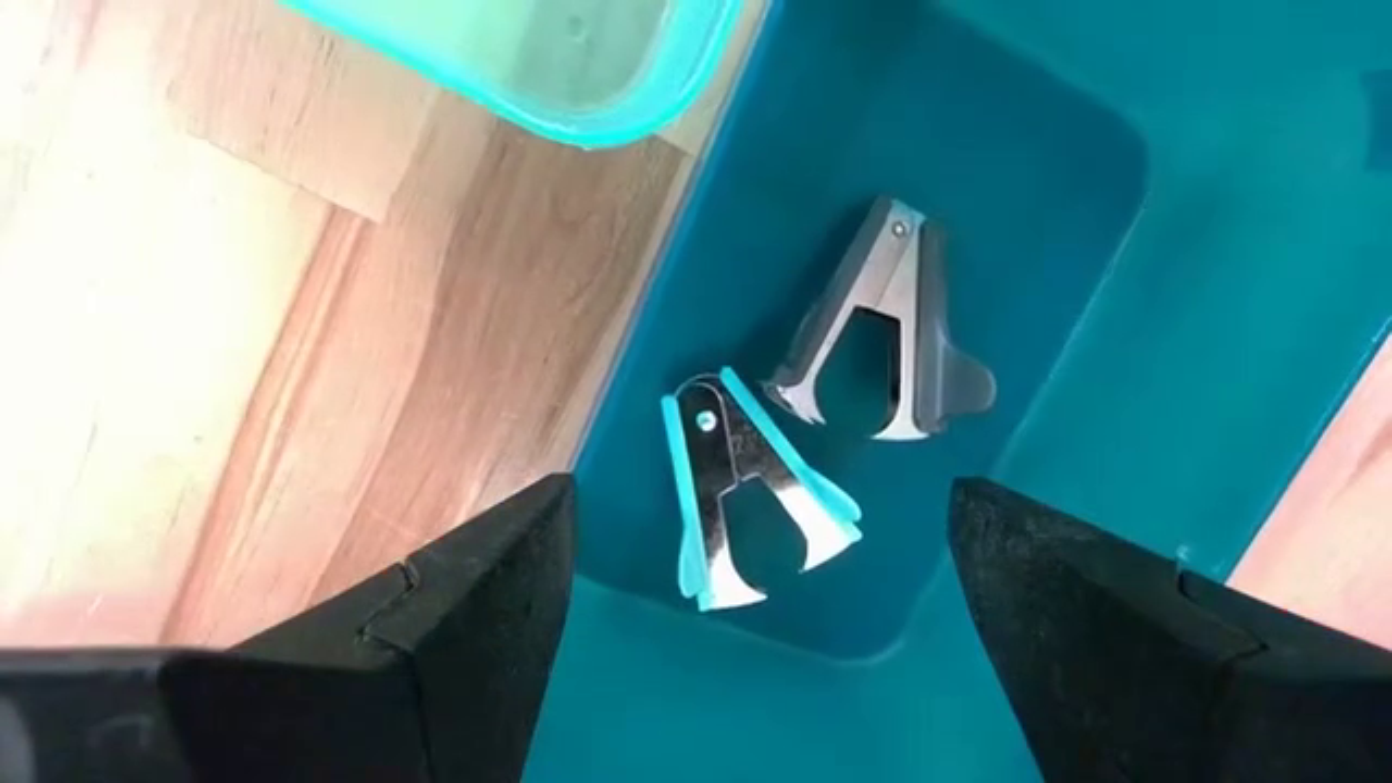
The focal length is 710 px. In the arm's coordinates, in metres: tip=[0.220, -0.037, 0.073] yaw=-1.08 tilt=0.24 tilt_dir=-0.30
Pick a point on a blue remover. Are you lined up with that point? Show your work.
Blue remover: at (747, 451)
Going straight down, the gripper lands at: (698, 433)
Error right in the picture ≈ 0.011 m
Error up in the picture ≈ -0.005 m
Picture right, in the arm's axes = (cos(yaw), sin(yaw)) = (cos(-1.08), sin(-1.08)) = (0.471, -0.882)
Picture up, in the arm's axes = (-sin(yaw), cos(yaw)) = (0.882, 0.471)
Move = error right * picture right + error up * picture up = 0.011 * (0.471, -0.882) + (-0.005) * (0.882, 0.471) = (0.001, -0.012) m
Goal = tip + move = (0.220, -0.037) + (0.001, -0.012) = (0.221, -0.049) m
Length of the move = sqrt(0.001^2 + (-0.012)^2) = 0.012 m
Lined up (within 0.02 m)? 0.012 < 0.02, so yes
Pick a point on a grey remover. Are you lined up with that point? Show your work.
Grey remover: at (890, 266)
Going straight down, the gripper lands at: (698, 433)
Error right in the picture ≈ 0.044 m
Error up in the picture ≈ 0.039 m
Picture right, in the arm's axes = (cos(yaw), sin(yaw)) = (cos(-1.08), sin(-1.08)) = (0.471, -0.882)
Picture up, in the arm's axes = (-sin(yaw), cos(yaw)) = (0.882, 0.471)
Move = error right * picture right + error up * picture up = 0.044 * (0.471, -0.882) + 0.039 * (0.882, 0.471) = (0.055, -0.020) m
Goal = tip + move = (0.220, -0.037) + (0.055, -0.020) = (0.275, -0.057) m
Length of the move = sqrt(0.055^2 + (-0.020)^2) = 0.059 m
Lined up (within 0.02 m)? 0.059 >= 0.02, so no
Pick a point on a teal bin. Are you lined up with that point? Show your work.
Teal bin: at (1088, 305)
Going straight down, the gripper lands at: (698, 433)
Error right in the picture ≈ 0.109 m
Error up in the picture ≈ 0.029 m
Picture right, in the arm's axes = (cos(yaw), sin(yaw)) = (cos(-1.08), sin(-1.08)) = (0.471, -0.882)
Picture up, in the arm's axes = (-sin(yaw), cos(yaw)) = (0.882, 0.471)
Move = error right * picture right + error up * picture up = 0.109 * (0.471, -0.882) + 0.029 * (0.882, 0.471) = (0.077, -0.082) m
Goal = tip + move = (0.220, -0.037) + (0.077, -0.082) = (0.297, -0.119) m
Length of the move = sqrt(0.077^2 + (-0.082)^2) = 0.112 m
Lined up (within 0.02 m)? 0.112 >= 0.02, so no
